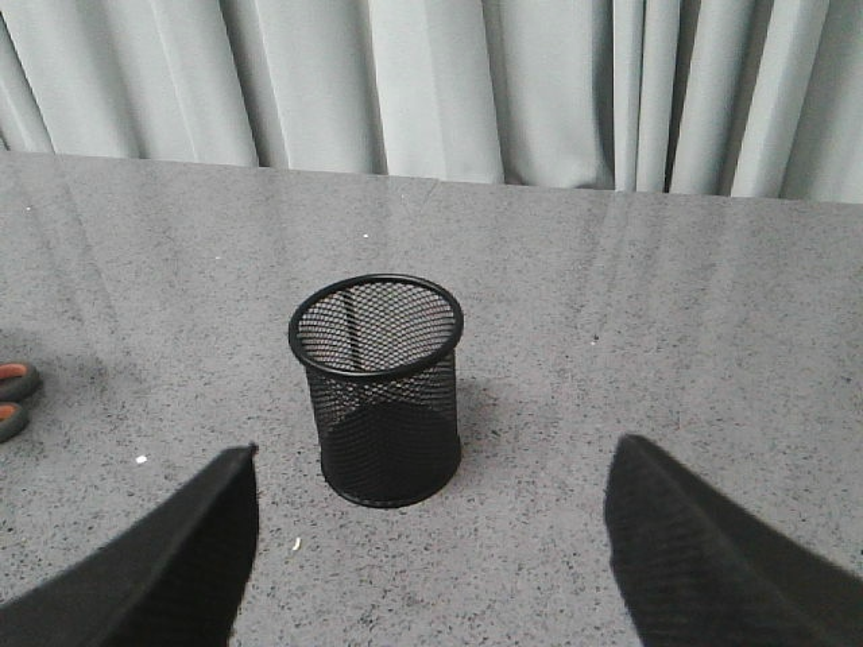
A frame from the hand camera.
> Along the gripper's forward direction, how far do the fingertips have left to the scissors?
About 31.3 cm.
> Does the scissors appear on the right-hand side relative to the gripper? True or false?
False.
